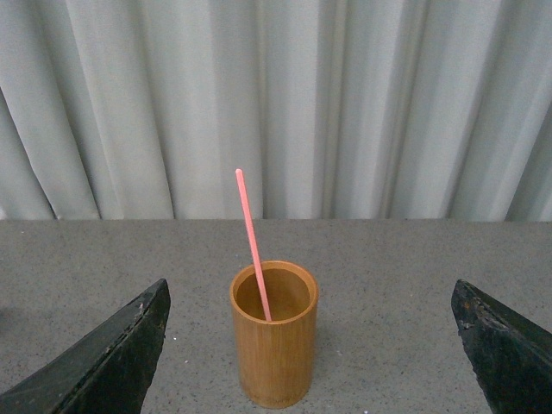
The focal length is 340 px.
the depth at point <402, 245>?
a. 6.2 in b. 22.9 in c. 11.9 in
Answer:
b
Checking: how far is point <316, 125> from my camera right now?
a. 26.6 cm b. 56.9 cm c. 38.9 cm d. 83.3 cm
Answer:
b
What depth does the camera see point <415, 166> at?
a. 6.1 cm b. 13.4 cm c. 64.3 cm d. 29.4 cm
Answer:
c
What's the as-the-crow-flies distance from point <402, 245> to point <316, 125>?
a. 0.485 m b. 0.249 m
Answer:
b
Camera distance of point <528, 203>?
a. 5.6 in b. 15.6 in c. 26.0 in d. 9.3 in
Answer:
c
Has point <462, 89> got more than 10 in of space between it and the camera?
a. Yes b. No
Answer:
a
